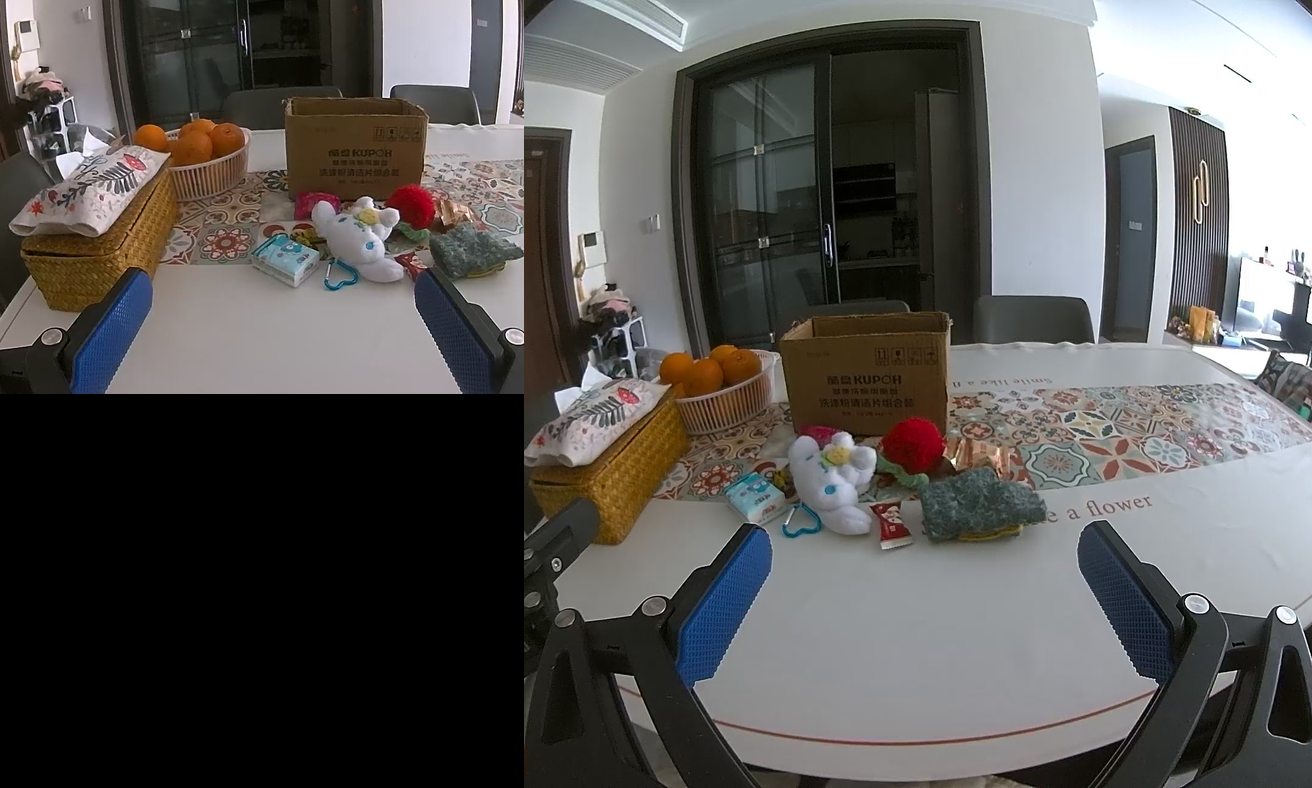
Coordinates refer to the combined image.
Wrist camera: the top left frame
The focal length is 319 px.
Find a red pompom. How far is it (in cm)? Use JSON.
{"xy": [411, 206], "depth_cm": 42.0}
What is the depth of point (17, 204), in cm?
57.6
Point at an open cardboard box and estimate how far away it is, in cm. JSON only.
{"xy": [355, 149], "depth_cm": 49.6}
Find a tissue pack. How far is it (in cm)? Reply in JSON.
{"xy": [286, 260], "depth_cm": 37.7}
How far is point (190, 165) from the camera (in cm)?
53.0
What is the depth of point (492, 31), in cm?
260.6
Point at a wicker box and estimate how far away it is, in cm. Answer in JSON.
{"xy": [100, 252], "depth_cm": 29.3}
